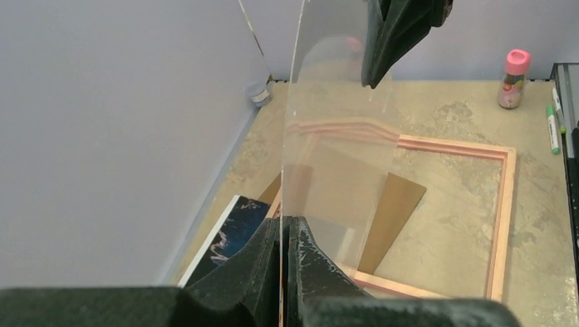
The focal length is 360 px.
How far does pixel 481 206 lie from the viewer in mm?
636

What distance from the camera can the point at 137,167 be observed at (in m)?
0.695

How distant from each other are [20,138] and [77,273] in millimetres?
236

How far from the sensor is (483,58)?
2.685 feet

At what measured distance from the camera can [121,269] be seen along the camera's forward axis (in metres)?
0.677

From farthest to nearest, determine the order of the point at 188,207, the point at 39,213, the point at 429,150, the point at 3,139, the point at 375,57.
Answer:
1. the point at 188,207
2. the point at 429,150
3. the point at 39,213
4. the point at 3,139
5. the point at 375,57

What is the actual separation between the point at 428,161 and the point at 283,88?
0.478 metres

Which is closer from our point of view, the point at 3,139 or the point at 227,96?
the point at 3,139

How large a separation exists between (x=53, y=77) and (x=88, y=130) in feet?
0.312

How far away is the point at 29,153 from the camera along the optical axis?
526 mm

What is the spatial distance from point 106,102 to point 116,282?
0.328 metres

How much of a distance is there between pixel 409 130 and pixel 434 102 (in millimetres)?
103

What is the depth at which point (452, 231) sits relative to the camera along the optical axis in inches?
24.58

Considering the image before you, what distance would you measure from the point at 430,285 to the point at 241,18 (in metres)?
0.784

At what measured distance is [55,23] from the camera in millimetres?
544

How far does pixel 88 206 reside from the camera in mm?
611

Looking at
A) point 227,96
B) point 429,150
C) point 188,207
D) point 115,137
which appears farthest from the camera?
point 227,96

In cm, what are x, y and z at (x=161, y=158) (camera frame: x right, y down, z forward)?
(-26.2, -0.9, 74.7)

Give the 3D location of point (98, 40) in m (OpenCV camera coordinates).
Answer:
(-0.317, -0.205, 0.605)

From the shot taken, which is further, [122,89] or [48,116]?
[122,89]

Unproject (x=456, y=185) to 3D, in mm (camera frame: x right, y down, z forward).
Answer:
(325, 43, 677)

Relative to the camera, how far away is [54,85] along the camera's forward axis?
0.550m

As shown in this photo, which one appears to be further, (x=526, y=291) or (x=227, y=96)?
(x=227, y=96)
